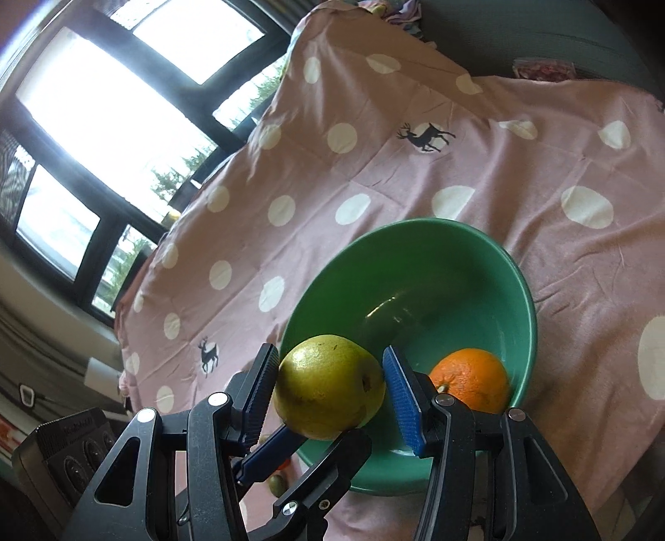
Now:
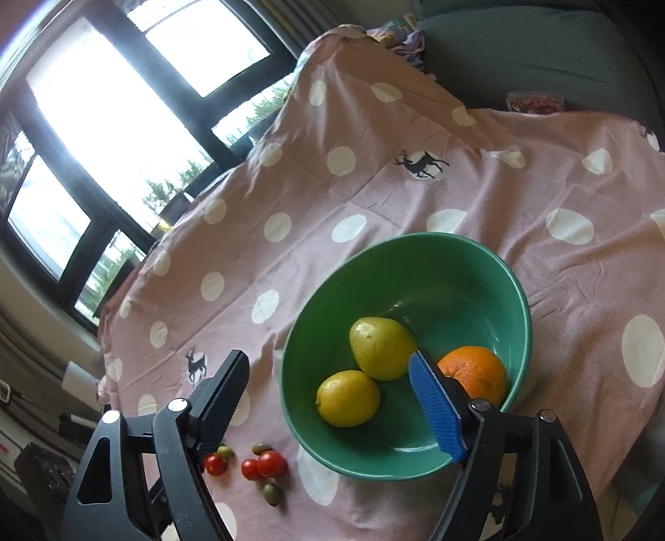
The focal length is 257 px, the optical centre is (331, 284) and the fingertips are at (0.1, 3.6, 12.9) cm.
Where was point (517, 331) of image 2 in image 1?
[522, 331]
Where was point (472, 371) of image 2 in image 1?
[469, 382]
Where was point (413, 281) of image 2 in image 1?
[414, 270]
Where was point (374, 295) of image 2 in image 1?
[374, 285]
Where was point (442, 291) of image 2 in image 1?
[445, 281]
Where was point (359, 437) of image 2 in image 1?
[355, 436]
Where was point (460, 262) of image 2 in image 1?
[461, 251]
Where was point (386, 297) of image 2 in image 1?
[386, 287]
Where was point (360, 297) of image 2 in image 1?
[360, 287]
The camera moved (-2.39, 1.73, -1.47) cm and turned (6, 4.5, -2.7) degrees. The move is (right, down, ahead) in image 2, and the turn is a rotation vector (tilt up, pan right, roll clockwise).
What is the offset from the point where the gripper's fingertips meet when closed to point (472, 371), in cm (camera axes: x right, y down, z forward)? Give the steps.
In image 1: (469, 382)
Lens distortion: significant, but it mostly cancels in the depth
Without the rotation = (469, 382) rotated by (-6, -4.5, 2.7) degrees = (444, 416)
Parallax in y = 416 - 371 = 45 px
Pixels from centre = 416 - 284 = 132 px
Depth = (focal length * move down - pixels from centre * move ahead) / parallax = (257 * 1.73 - 132 * (-1.47)) / 45 = (444.61 - (-194.04)) / 45 = 638.65 / 45 = 14.2 cm
Right of the camera ~ 9.2 cm
Down from the camera ~ 5.7 cm
From the fingertips = (right, down, depth) - fingertips = (9.2, 5.7, 14.2) - (0.1, 3.6, 12.9) = (9.1, 2.1, 1.3) cm
Between the fingers? no
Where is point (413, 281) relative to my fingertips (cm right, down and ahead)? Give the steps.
In image 1: (414, 270)
Lens distortion: small
Without the rotation = (414, 270) rotated by (-6, -4.5, 2.7) degrees = (392, 300)
Parallax in x = 392 - 413 = -21 px
Pixels from centre = 392 - 331 = 61 px
Depth = (focal length * move right - pixels from centre * move ahead) / parallax = (257 * (-2.39) - 61 * (-1.47)) / (-21) = (-614.23 - (-89.67)) / (-21) = -524.56 / (-21) = 25.0 cm
Right of the camera ~ 8.3 cm
Down from the camera ~ -0.3 cm
From the fingertips = (right, down, depth) - fingertips = (8.3, -0.3, 25.0) - (0.1, 3.6, 12.9) = (8.2, -3.9, 12.1) cm
Between the fingers? no
